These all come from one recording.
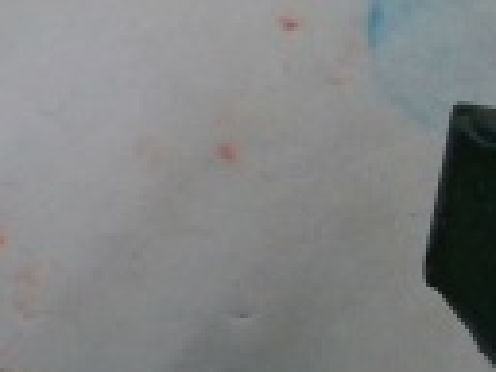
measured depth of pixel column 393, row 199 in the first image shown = 5.8 in
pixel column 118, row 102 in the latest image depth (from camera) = 6.3 in
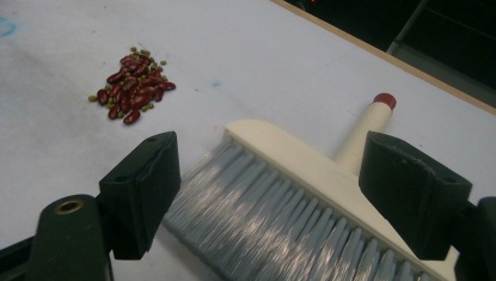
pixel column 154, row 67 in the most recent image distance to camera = 9.3 in
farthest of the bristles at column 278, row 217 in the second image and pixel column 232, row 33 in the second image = pixel column 232, row 33 in the second image
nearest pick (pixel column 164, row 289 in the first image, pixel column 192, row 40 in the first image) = pixel column 164, row 289 in the first image
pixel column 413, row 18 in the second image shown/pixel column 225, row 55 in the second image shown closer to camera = pixel column 225, row 55 in the second image shown
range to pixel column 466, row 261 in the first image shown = 4.2 in
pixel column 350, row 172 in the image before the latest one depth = 5.9 in
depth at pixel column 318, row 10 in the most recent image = 69.2 in
